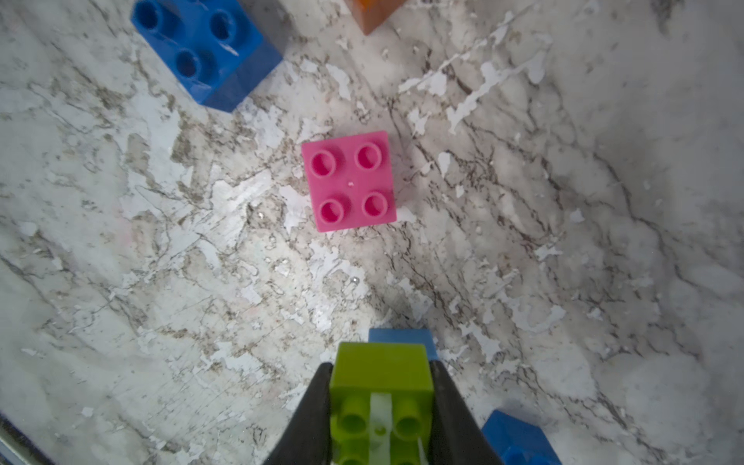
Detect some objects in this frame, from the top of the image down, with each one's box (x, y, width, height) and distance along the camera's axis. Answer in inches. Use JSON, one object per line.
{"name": "blue toy block", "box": [131, 0, 151, 112], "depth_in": 3.4}
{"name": "pink toy block", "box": [302, 131, 95, 101], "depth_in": 3.8}
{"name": "blue toy block", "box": [368, 328, 71, 33], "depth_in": 5.0}
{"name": "blue toy block", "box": [482, 410, 79, 55], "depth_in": 5.2}

